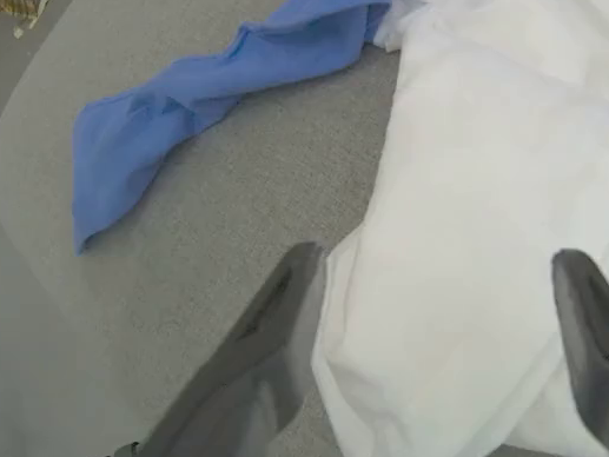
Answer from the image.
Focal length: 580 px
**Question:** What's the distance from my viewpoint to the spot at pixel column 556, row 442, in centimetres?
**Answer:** 16.5 cm

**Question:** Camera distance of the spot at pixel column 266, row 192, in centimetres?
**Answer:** 27.4 cm

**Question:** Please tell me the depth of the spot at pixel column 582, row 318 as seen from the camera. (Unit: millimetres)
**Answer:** 83 mm

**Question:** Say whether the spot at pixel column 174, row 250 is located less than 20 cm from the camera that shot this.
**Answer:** No

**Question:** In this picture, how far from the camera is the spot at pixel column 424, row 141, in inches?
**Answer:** 7.6 in

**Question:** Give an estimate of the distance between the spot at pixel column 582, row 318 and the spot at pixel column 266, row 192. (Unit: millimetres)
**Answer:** 202 mm

